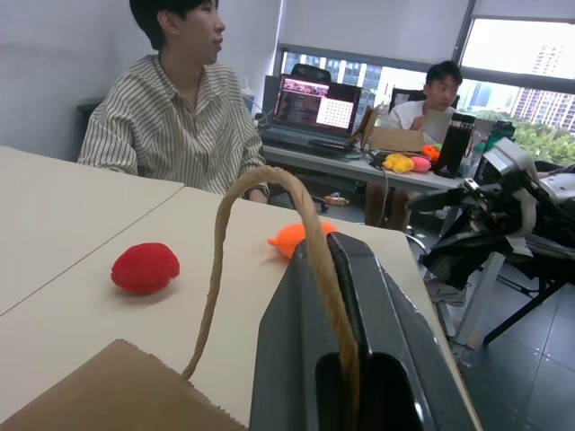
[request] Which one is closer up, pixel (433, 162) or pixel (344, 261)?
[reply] pixel (344, 261)
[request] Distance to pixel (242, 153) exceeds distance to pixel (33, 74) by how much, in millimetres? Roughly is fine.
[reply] 336 millimeters
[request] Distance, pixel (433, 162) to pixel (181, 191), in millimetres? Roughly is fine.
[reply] 933 millimeters
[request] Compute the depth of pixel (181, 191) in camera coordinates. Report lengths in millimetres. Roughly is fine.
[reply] 657 millimeters
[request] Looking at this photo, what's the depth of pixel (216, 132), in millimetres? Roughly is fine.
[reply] 1061 millimeters
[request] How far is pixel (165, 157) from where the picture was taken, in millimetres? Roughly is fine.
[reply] 1039 millimeters
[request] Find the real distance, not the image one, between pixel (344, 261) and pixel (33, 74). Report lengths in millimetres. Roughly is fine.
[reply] 1003 millimeters
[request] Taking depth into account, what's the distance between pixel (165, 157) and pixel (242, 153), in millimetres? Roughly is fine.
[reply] 239 millimeters
